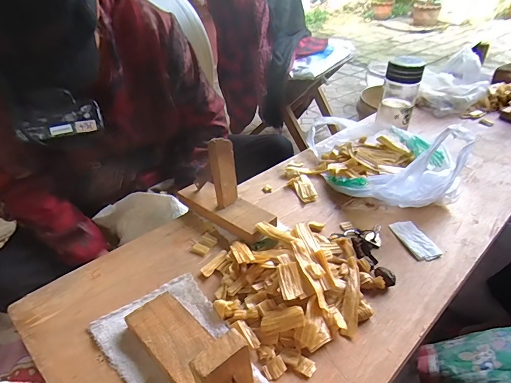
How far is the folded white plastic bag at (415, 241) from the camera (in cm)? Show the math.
Endpoints: (396, 222), (434, 259)
Actual size ≈ 8.1 cm
Size in the image = √((434 - 396)² + (259 - 222)²) = 53 px
Focal length ≈ 350 px
Depth = focal length · actual size / size in the image = 350 · 8.1 / 53 = 53.5 cm
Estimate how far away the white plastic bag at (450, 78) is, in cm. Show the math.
Endpoints: (416, 103), (482, 66)
Actual size ≈ 19.8 cm
Size in the image = √((482 - 416)² + (103 - 66)²) = 76 px
Depth = focal length · actual size / size in the image = 350 · 19.8 / 76 = 91.2 cm
